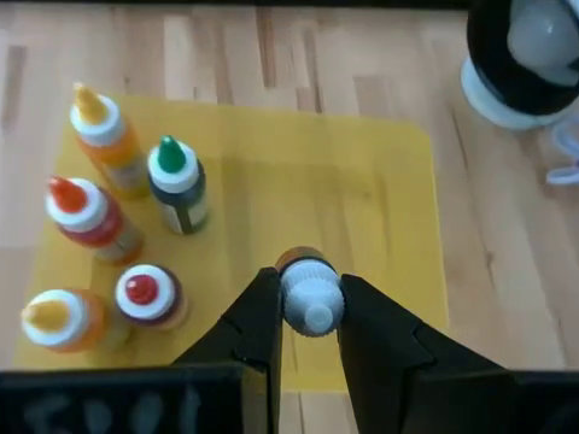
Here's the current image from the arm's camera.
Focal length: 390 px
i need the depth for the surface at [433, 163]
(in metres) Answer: 0.363 metres
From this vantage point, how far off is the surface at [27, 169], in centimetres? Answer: 30.1 centimetres
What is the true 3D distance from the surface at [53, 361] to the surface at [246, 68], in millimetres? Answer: 286 millimetres
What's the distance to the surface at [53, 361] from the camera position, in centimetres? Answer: 26.3 centimetres
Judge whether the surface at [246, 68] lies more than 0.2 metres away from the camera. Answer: Yes
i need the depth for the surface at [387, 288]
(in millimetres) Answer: 319 millimetres
